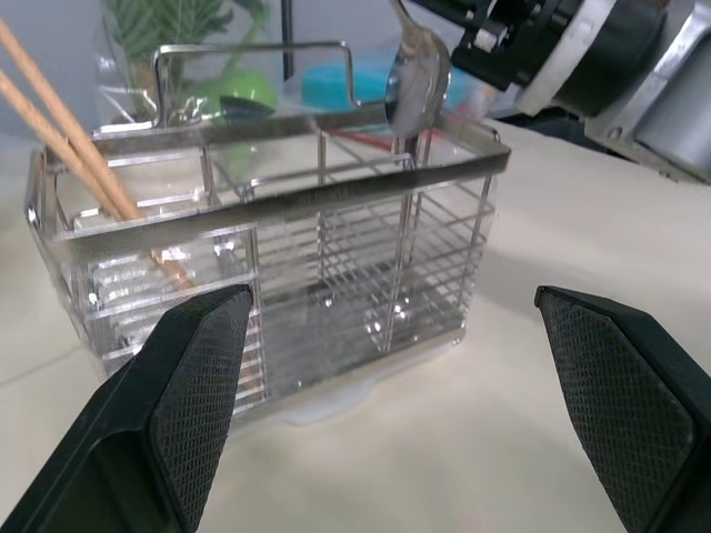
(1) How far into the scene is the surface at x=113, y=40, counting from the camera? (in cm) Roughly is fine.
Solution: 36 centimetres.
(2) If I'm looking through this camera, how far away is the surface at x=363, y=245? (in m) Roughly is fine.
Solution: 0.23 metres.
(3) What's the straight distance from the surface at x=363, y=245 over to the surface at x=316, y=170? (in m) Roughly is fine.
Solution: 0.06 metres.
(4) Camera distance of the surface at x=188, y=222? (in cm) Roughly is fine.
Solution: 15 centimetres.
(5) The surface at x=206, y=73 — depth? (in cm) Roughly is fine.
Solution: 42 centimetres.
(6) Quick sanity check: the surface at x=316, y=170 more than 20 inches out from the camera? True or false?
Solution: False.
